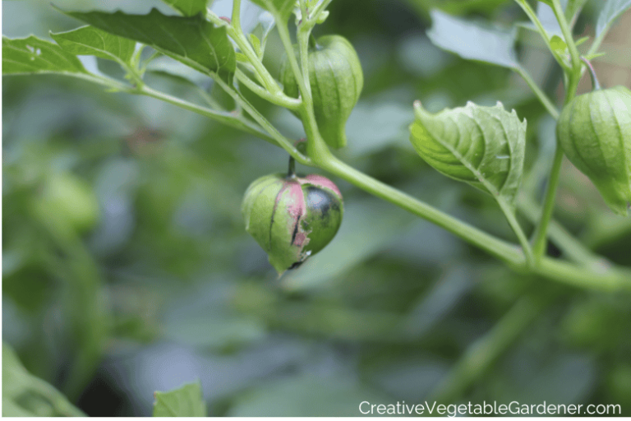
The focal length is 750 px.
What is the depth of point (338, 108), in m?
0.268
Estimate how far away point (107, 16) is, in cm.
22.4
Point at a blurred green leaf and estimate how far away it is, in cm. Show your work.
Location: (171, 37)
Opposite edges: (66, 12), (233, 55)
Apparent span = √((233 − 66)² + (55 − 12)²) = 172 px
Actual span ≈ 5.5 cm
Depth = focal length × actual span / apparent span = 750 × 5.5 / 172 = 24.0 cm
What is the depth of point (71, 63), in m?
0.282
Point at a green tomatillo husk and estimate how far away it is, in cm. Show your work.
Location: (329, 85)
Opposite edges: (325, 35), (334, 147)
Apparent span = √((334 − 325)² + (147 − 35)²) = 112 px
Actual span ≈ 4.0 cm
Depth = focal length × actual span / apparent span = 750 × 4.0 / 112 = 26.8 cm
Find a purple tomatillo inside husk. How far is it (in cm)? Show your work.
Location: (292, 216)
Opposite edges: (246, 229), (342, 202)
Apparent span = √((342 − 246)² + (229 − 202)²) = 100 px
Actual span ≈ 3.5 cm
Depth = focal length × actual span / apparent span = 750 × 3.5 / 100 = 26.2 cm
